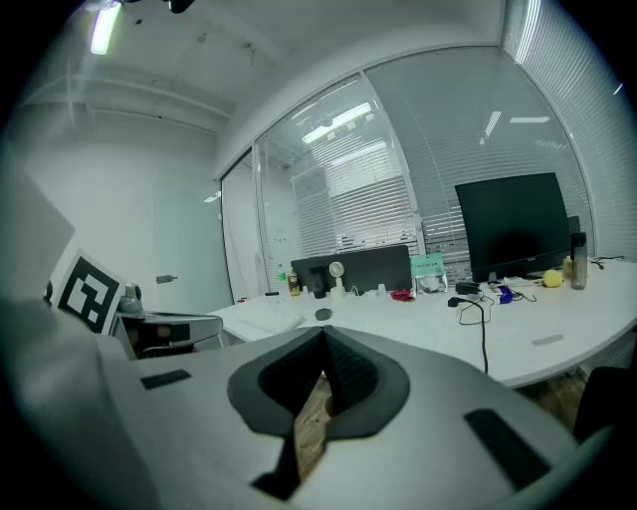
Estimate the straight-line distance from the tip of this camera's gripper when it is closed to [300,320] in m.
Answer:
0.520

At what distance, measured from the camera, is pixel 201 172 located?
170.1 cm

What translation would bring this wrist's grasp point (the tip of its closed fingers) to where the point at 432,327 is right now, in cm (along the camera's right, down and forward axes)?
(34.0, 17.1, 26.0)

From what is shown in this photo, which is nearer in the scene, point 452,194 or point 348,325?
point 348,325

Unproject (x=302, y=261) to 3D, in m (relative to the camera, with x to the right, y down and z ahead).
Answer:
(-0.140, 0.059, 1.048)

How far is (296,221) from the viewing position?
1182 mm

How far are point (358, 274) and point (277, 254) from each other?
2.536ft

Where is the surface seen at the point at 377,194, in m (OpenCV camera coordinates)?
(0.328, -0.344, 0.823)

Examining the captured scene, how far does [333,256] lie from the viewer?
91.2cm

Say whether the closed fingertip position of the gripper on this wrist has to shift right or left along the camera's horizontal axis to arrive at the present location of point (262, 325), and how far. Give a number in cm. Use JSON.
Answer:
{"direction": "left", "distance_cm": 23.6}

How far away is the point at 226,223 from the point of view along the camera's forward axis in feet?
6.136

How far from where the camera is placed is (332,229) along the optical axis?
100.1cm

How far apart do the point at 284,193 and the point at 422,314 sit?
4.183 ft

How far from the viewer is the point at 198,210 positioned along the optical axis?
165.0cm

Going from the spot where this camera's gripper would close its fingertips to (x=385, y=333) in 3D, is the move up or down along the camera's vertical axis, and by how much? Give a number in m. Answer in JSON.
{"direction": "down", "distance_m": 0.193}

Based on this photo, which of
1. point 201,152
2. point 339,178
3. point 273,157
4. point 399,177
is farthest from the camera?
point 201,152

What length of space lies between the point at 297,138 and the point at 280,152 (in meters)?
0.212

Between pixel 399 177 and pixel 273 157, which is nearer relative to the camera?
pixel 399 177

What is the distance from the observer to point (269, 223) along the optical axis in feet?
4.429

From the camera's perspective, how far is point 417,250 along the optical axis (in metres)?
0.718

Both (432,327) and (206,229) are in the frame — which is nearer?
(432,327)

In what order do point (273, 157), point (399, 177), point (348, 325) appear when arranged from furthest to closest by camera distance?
point (273, 157)
point (399, 177)
point (348, 325)

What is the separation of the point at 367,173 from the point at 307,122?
0.777 meters

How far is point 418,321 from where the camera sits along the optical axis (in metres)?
0.423

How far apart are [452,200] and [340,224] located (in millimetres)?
656

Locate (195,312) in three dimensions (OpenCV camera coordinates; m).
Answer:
(-1.538, 0.721, 1.441)

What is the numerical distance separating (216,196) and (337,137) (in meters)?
1.912
